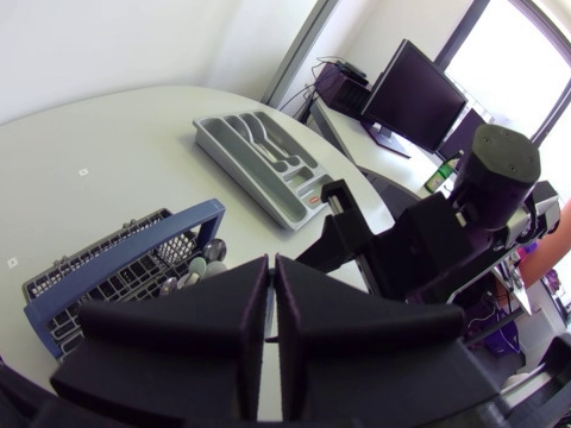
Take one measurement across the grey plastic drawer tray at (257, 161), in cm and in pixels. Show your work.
Physical size ≈ 36.1 cm
Edge pixels: (221, 115), (317, 211)
Size in pixels = √((317 − 221)² + (211 − 115)²) = 136 px
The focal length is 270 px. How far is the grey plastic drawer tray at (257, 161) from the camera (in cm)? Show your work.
Distance from the camera = focal length × physical size / size in pixels = 270 × 36.1 / 136 = 71.7 cm
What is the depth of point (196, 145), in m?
0.65
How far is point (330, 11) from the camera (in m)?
0.77
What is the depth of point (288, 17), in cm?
105.1
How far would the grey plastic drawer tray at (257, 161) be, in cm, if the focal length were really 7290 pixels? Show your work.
Distance from the camera = focal length × physical size / size in pixels = 7290 × 36.1 / 136 = 1935.1 cm
